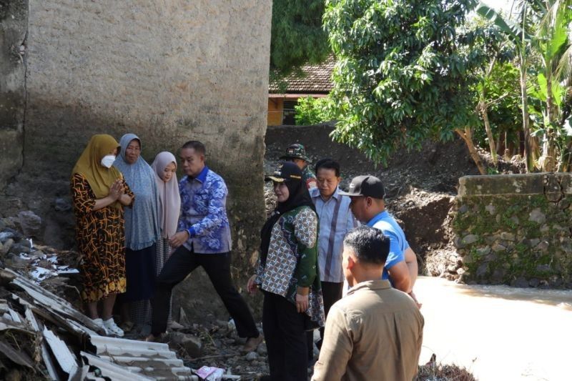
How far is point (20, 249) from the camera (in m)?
4.598
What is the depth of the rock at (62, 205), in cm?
546.9
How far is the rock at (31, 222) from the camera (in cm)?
517.6
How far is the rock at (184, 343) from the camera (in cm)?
530.9
